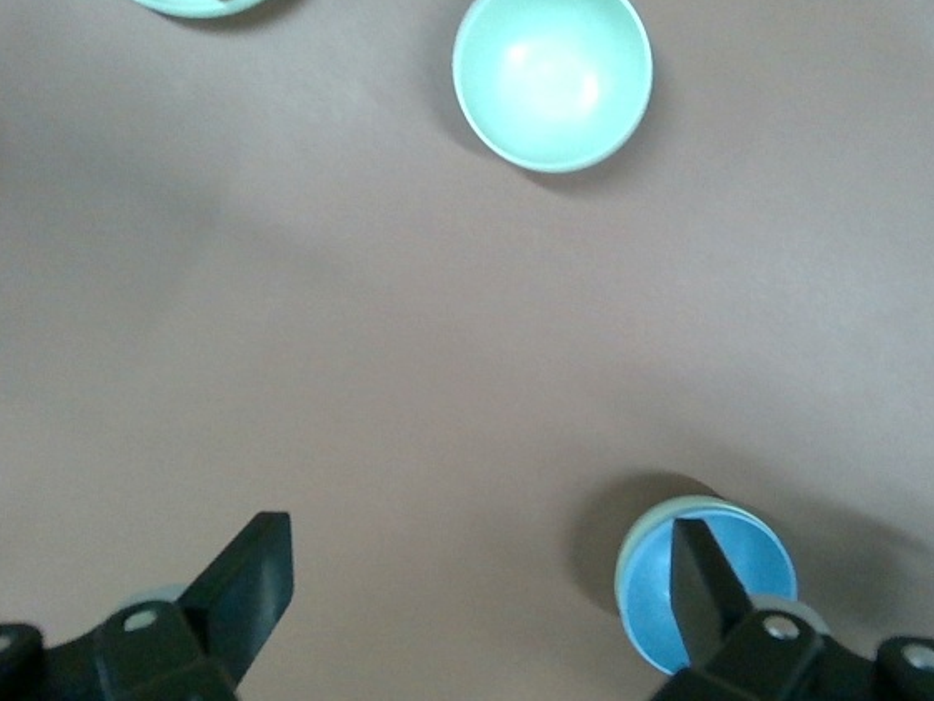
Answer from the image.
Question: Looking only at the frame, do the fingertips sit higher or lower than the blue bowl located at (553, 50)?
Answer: lower

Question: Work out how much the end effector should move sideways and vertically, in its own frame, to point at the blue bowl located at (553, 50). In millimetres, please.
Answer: 32 to the right, then 225 up

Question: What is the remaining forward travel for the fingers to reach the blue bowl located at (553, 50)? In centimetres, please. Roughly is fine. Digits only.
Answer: 33

